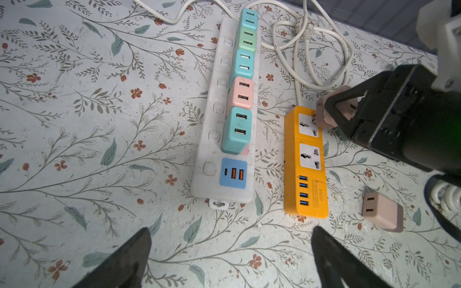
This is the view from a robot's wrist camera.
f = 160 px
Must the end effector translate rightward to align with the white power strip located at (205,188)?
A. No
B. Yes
A
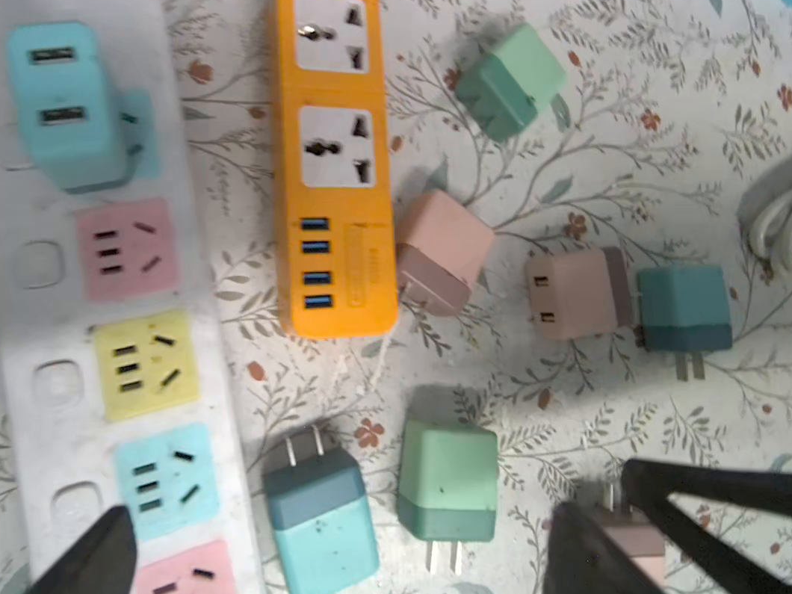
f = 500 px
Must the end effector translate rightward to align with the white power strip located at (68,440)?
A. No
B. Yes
A
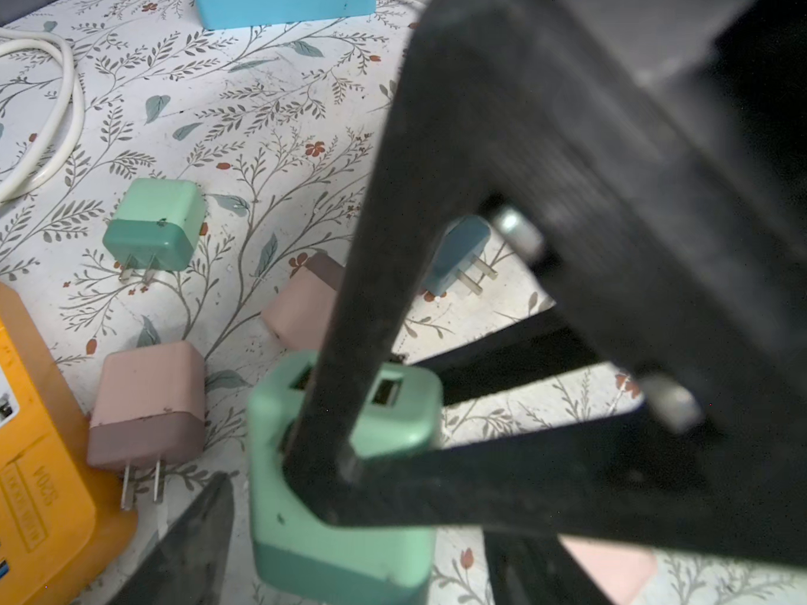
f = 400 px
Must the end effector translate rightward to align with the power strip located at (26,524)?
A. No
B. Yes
A
